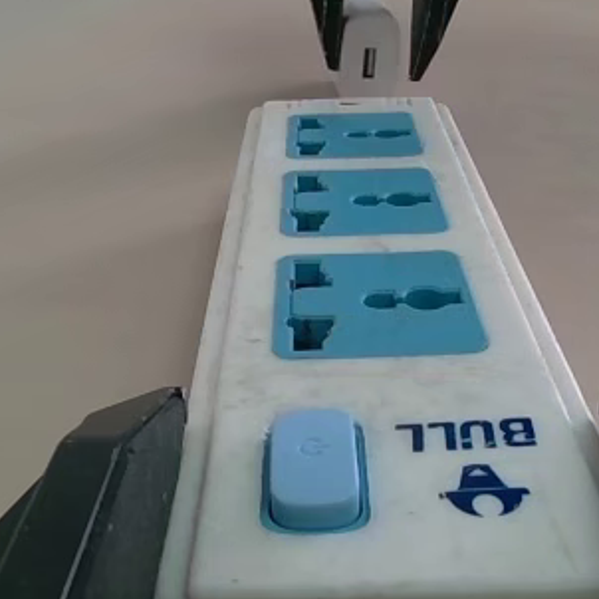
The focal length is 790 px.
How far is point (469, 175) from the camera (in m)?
0.186
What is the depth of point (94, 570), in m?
0.066
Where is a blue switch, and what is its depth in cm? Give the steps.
Pixel: (314, 455)
Endpoints: (266, 471), (363, 471)
Apparent span = 363 - 266 = 97 px
Actual span: about 1.2 cm
Depth = focal length * actual span / apparent span = 790 * 1.2 / 97 = 9.8 cm
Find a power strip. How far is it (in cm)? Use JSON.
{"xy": [407, 540], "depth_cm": 8.9}
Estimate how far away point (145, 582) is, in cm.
8.3
